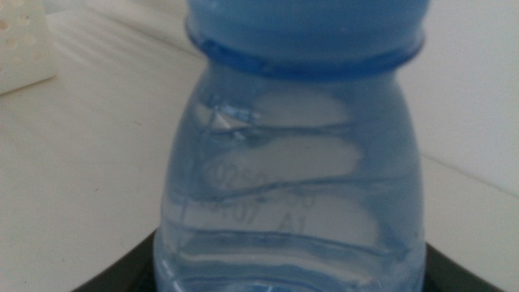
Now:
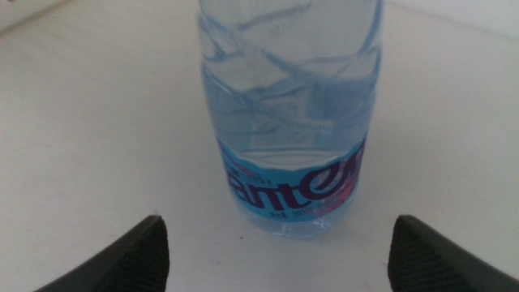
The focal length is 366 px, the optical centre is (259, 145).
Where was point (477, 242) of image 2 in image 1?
out of view
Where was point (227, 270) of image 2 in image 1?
out of view
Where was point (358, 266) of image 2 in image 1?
out of view
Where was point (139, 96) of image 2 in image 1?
[62, 205]
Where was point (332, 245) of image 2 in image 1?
out of view
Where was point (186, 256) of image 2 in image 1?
out of view
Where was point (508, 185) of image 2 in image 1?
out of view
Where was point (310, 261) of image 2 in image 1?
out of view
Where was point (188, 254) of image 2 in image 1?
out of view
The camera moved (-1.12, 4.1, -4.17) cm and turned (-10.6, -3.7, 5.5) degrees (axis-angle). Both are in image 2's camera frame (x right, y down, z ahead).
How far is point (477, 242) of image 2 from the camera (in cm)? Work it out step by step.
In image 1: out of view, so can't triangulate
Estimated depth ≈ 18.5 cm
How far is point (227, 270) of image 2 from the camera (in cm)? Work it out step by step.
In image 1: out of view, so can't triangulate
Estimated depth ≈ 18.1 cm
